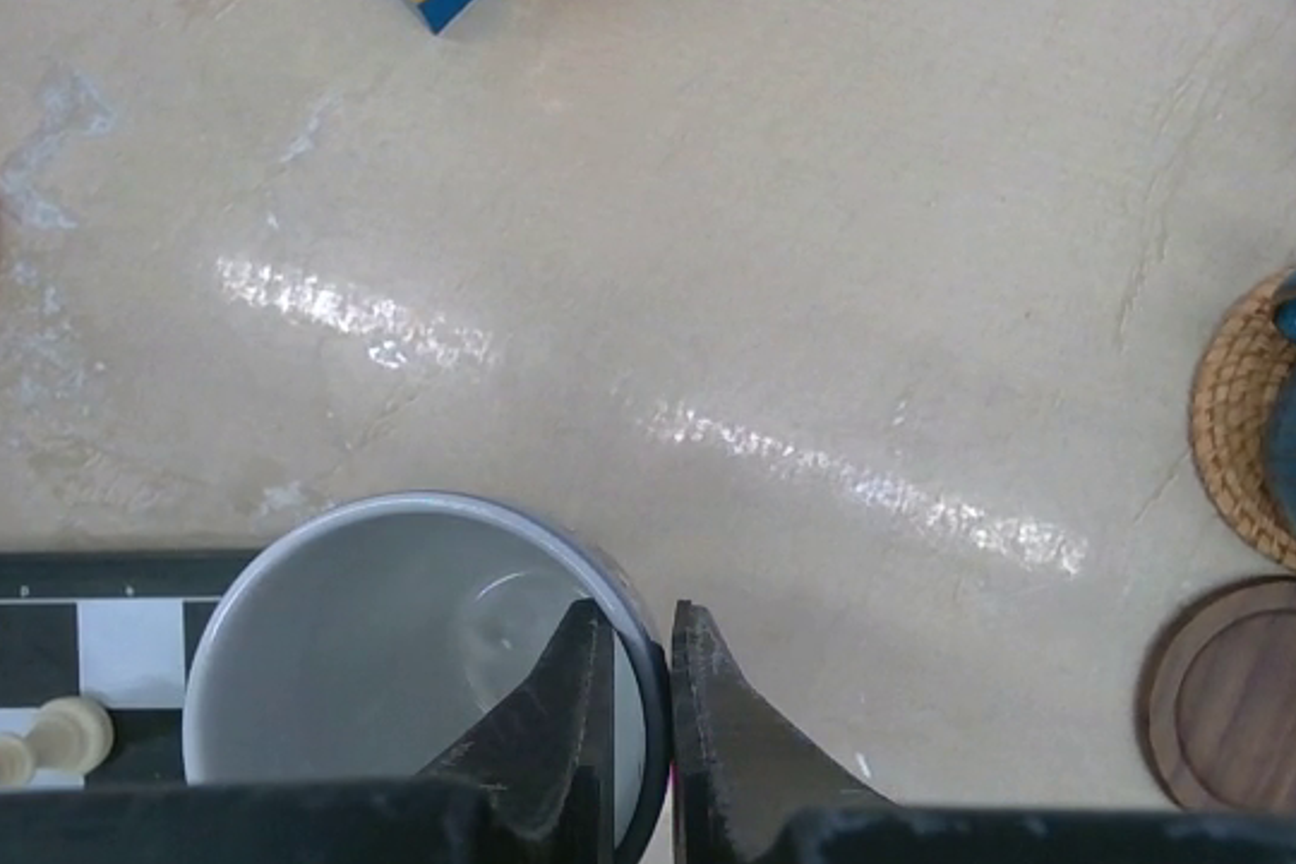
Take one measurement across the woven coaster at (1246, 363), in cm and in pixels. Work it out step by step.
Real size ≈ 8.4 cm
Edge pixels: (1232, 307), (1273, 560)
Size in the image = √((1273 − 1232)² + (560 − 307)²) = 256 px
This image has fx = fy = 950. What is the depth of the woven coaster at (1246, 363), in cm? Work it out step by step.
Distance = focal length × real size ÷ size in the image = 950 × 8.4 ÷ 256 = 31.2 cm
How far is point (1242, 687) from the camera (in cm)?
30.7
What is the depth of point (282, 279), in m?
0.321
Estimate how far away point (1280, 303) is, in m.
0.271
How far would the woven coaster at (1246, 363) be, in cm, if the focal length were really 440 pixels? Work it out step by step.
Distance = focal length × real size ÷ size in the image = 440 × 8.4 ÷ 256 = 14.4 cm
